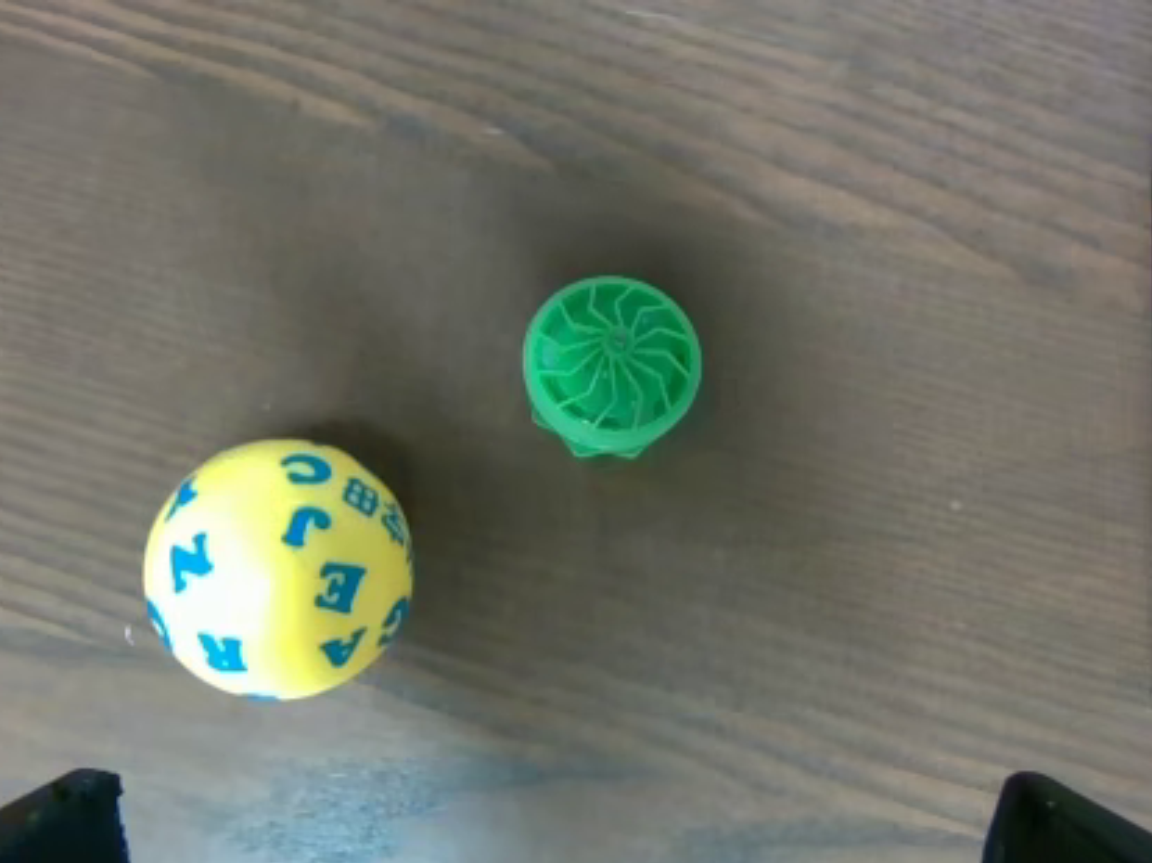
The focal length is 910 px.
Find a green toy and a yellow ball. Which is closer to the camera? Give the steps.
Green toy: pixel (613, 366), depth: about 25.7 cm
Yellow ball: pixel (279, 544), depth: about 20.4 cm
Comparison: 20.4 < 25.7
Answer: yellow ball
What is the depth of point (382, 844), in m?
0.252
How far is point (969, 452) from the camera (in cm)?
29.0
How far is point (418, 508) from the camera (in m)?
0.273
